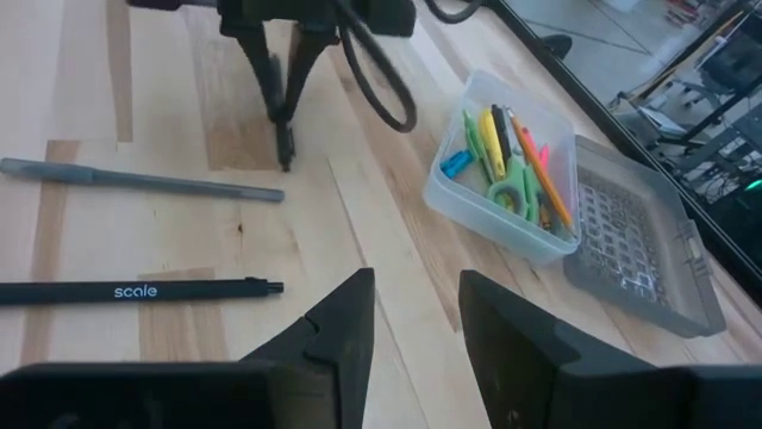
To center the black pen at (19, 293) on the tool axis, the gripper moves 0.176 m left and 0.038 m down.
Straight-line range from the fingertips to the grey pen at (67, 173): 0.225 m.
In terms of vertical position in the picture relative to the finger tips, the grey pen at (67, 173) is further up.
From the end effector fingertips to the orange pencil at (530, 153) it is 0.321 m.
